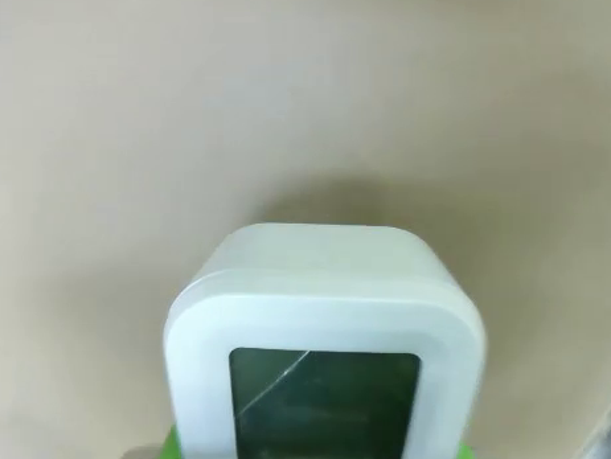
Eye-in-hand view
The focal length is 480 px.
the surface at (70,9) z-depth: 13.6 cm
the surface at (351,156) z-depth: 14.9 cm
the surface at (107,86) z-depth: 14.7 cm
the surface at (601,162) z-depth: 13.9 cm
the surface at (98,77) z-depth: 14.6 cm
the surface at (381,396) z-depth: 9.2 cm
